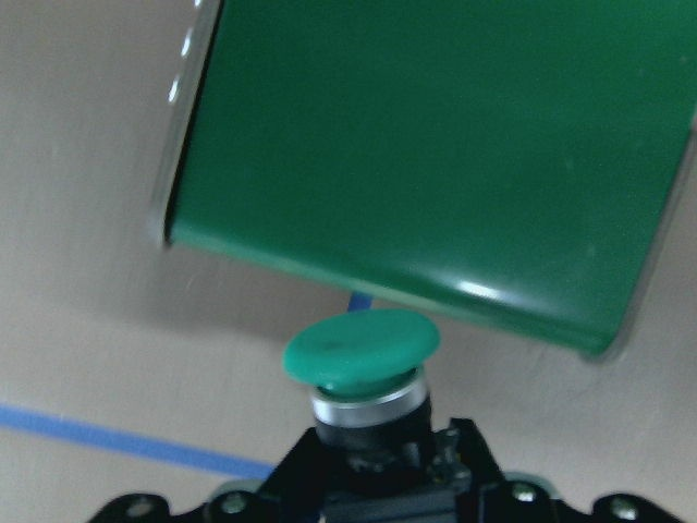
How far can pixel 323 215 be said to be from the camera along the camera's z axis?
15.3cm

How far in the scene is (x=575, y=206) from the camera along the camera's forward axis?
16.0cm

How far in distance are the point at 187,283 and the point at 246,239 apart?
85 millimetres

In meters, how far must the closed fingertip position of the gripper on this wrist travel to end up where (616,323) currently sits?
0.09

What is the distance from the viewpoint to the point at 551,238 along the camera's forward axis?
16.0cm

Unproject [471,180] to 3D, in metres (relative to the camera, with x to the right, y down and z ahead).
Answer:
(0.036, -0.025, 0.156)

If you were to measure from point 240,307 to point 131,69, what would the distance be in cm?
11.1

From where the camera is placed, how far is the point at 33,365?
222 millimetres

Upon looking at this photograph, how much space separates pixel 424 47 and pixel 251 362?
0.15 meters

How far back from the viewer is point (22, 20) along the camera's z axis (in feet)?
0.68

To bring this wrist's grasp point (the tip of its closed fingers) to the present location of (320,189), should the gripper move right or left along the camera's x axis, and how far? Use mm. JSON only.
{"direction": "left", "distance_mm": 22}

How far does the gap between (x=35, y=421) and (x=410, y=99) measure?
213 millimetres

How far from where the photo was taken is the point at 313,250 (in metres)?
0.15

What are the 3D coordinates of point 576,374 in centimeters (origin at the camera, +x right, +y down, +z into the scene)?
(10.9, 5.5, 24.6)

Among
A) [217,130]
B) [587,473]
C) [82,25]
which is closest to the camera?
[217,130]

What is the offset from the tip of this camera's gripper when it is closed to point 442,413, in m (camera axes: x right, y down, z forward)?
(0.031, 0.015, 0.081)

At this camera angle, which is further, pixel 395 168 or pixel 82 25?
pixel 82 25

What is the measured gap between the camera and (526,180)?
0.517 feet

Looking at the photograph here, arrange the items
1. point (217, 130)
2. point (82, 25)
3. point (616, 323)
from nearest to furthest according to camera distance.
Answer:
point (217, 130) < point (616, 323) < point (82, 25)

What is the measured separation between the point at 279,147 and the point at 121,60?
110 millimetres

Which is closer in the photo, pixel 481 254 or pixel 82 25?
pixel 481 254

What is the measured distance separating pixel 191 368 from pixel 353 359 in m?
0.14

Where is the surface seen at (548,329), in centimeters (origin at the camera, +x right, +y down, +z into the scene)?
(6.4, 2.3, 16.5)

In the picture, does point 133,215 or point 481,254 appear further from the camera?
point 133,215

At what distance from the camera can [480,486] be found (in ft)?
0.39

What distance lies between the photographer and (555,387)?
0.806 ft

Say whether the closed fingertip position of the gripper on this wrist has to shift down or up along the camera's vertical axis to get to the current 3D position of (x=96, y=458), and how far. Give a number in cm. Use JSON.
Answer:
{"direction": "down", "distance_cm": 3.2}
